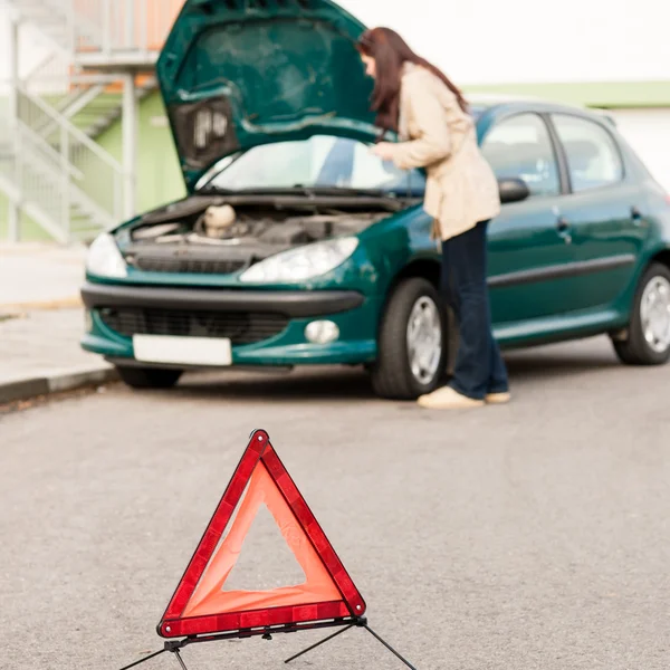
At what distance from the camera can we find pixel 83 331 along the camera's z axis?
1202cm

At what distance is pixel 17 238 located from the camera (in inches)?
962

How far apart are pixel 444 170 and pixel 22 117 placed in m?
17.1

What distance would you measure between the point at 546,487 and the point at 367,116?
325cm

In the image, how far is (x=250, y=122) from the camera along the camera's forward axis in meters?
9.75

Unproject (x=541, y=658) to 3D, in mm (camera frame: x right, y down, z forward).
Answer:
(510, 801, 4301)

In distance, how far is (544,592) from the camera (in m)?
4.97

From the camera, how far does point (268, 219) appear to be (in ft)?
30.4

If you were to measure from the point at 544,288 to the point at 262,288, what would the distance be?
191cm

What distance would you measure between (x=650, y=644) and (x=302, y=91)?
5553 millimetres

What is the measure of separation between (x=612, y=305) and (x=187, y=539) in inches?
206

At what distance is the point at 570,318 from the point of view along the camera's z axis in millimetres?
10070

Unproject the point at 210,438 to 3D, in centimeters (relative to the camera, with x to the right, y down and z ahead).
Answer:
(-56, 47, 784)

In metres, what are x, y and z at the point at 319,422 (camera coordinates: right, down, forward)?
(-0.07, 0.42, 8.34)

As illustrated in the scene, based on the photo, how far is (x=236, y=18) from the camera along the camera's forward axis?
9.45 m

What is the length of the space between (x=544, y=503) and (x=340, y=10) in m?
3.56

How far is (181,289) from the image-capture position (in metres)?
8.84

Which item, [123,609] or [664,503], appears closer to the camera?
[123,609]

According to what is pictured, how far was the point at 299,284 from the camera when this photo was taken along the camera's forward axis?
338 inches

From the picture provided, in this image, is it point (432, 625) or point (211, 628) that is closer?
point (211, 628)

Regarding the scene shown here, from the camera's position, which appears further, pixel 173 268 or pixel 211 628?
pixel 173 268

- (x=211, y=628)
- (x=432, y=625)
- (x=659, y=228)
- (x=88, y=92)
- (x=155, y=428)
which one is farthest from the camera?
(x=88, y=92)

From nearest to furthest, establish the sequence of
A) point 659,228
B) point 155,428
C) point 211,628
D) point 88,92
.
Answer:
point 211,628, point 155,428, point 659,228, point 88,92
